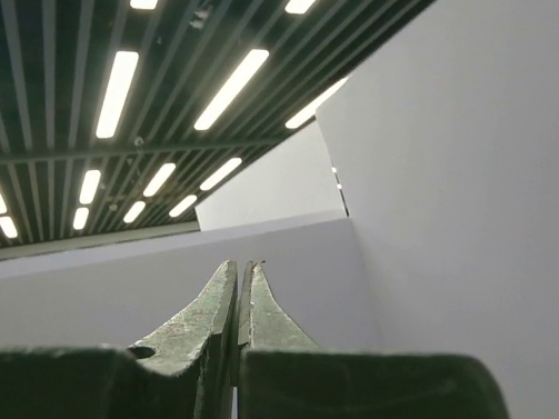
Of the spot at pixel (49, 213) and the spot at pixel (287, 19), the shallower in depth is the spot at pixel (287, 19).
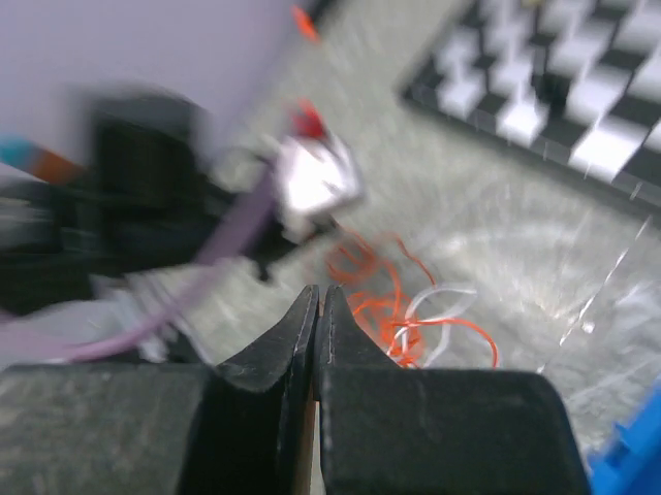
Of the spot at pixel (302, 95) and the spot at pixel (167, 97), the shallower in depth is the spot at pixel (167, 97).
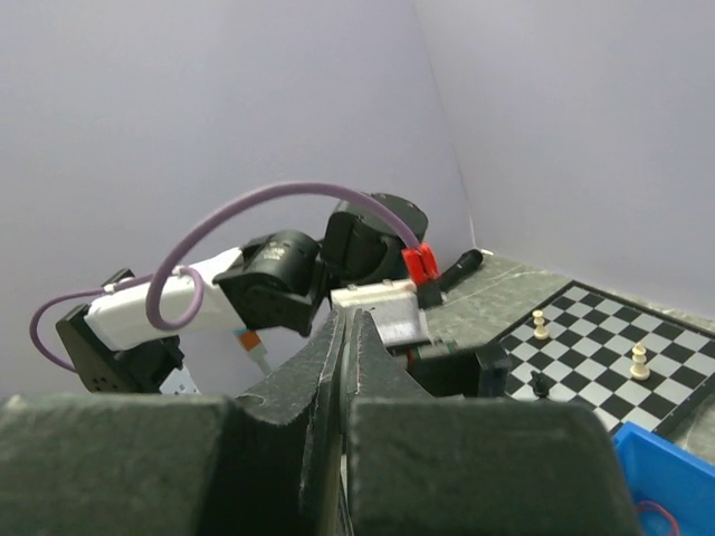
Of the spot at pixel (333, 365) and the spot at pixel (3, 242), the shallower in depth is the spot at pixel (333, 365).
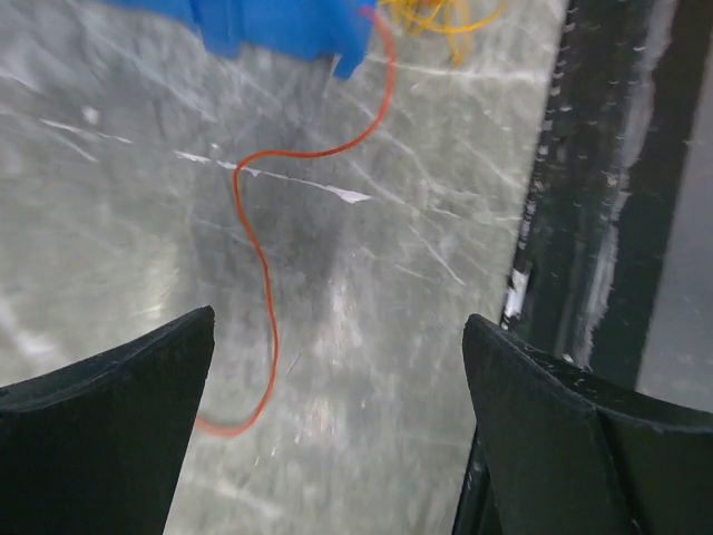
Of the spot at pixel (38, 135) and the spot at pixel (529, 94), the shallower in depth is the spot at pixel (38, 135).
